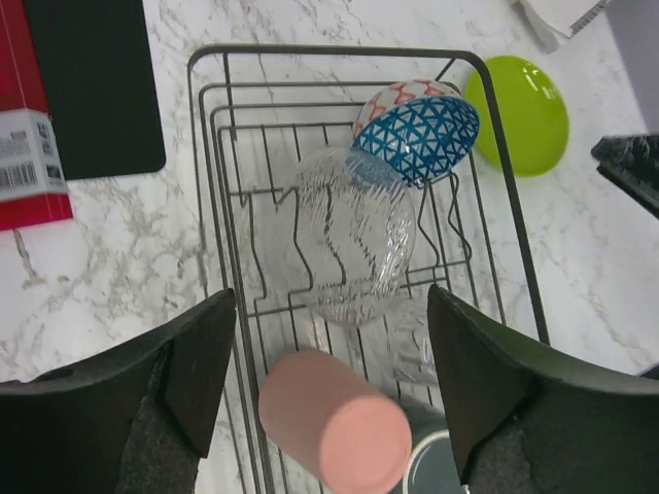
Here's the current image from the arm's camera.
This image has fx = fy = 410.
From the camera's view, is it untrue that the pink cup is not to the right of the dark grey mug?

No

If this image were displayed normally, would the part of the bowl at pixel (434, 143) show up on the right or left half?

Right

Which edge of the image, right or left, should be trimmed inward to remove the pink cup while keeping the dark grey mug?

Left

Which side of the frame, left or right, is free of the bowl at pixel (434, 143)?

Left

